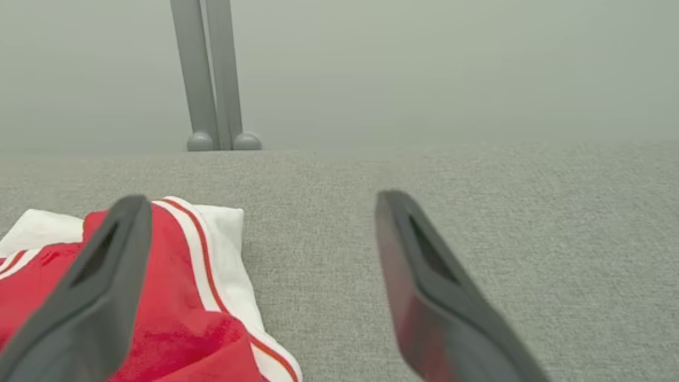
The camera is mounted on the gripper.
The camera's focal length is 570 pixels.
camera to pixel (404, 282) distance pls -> Close to 9.3 cm.
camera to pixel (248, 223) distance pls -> Close to 38.9 cm.
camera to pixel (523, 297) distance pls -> Close to 33.7 cm.
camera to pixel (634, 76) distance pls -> Close to 76.2 cm.
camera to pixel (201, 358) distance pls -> Close to 23.8 cm.
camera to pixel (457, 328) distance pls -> Close to 8.3 cm.
